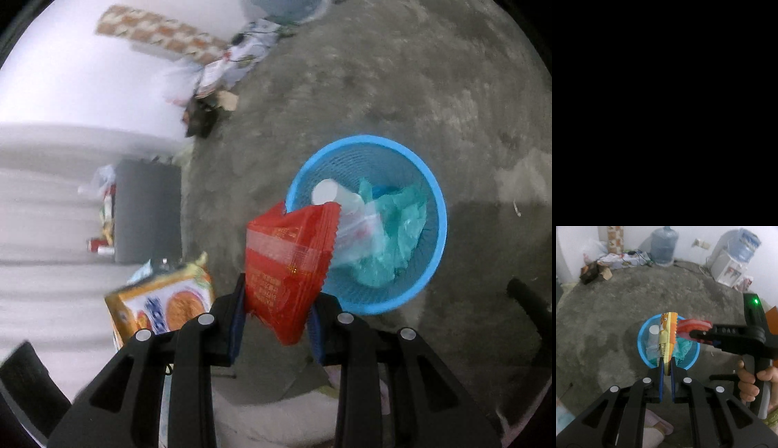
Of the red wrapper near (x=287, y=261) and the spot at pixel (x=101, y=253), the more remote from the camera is the spot at pixel (x=101, y=253).
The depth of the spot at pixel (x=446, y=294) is 32.1 cm.
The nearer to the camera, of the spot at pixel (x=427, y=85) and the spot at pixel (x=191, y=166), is the spot at pixel (x=427, y=85).
